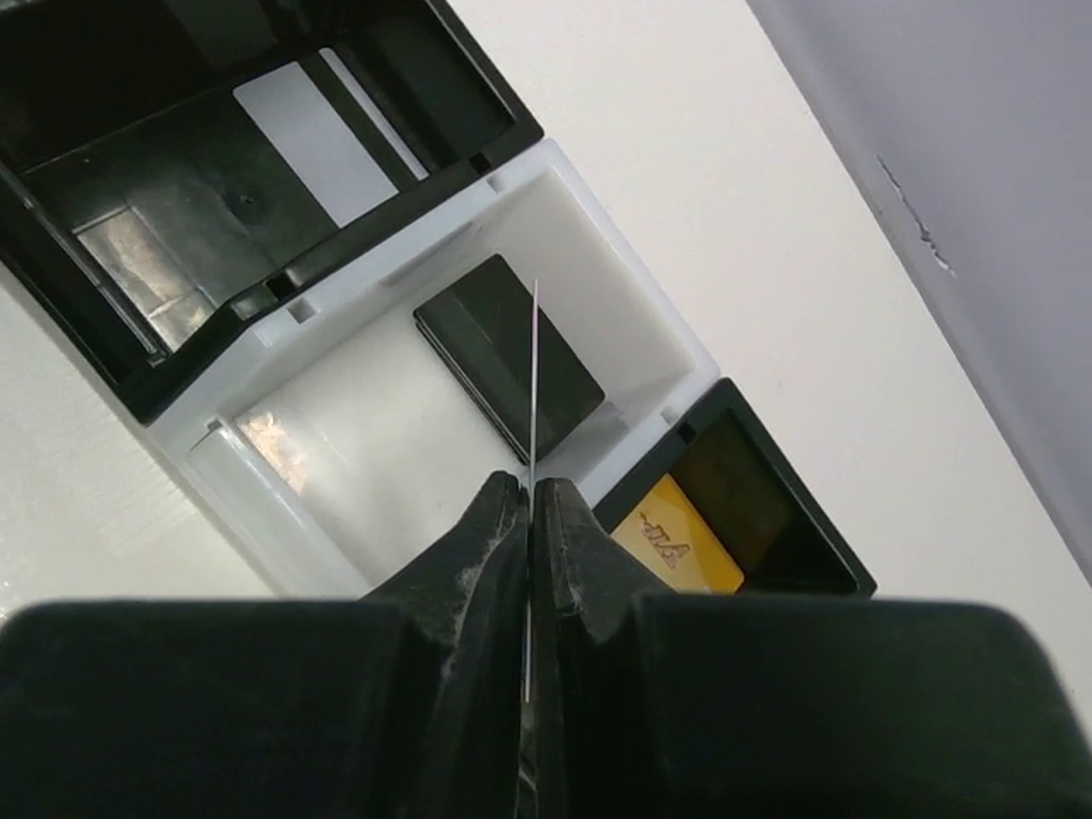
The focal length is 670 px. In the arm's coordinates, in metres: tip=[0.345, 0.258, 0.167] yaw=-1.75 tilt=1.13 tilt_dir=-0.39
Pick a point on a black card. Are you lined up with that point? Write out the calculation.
Black card: at (475, 323)
Going straight down, the gripper lands at: (383, 517)
Offset right in the image ≈ 0.036 m
Offset up in the image ≈ 0.090 m
Image right, in the arm's axes = (cos(yaw), sin(yaw)) = (cos(-1.75), sin(-1.75)) = (-0.178, -0.984)
Image up, in the arm's axes = (-sin(yaw), cos(yaw)) = (0.984, -0.178)
Move = offset right × image right + offset up × image up = 0.036 × (-0.178, -0.984) + 0.090 × (0.984, -0.178) = (0.082, -0.051) m
Target = tip + move = (0.345, 0.258) + (0.082, -0.051) = (0.427, 0.207) m
Distance to move = √(0.082² + (-0.051)²) = 0.097 m
Lined up (within 0.02 m)? 0.097 ≥ 0.02, so no
